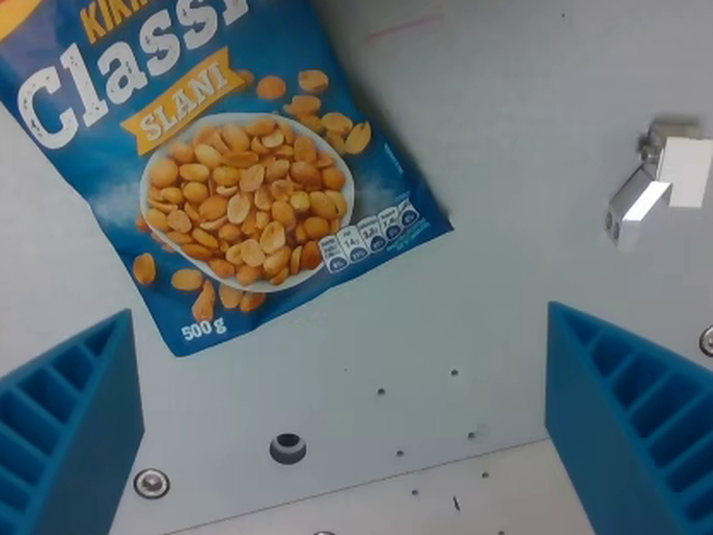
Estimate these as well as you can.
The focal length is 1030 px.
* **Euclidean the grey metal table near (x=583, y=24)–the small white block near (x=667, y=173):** 72 millimeters
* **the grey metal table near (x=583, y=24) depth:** 434 millimeters
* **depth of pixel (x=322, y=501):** 524 millimeters
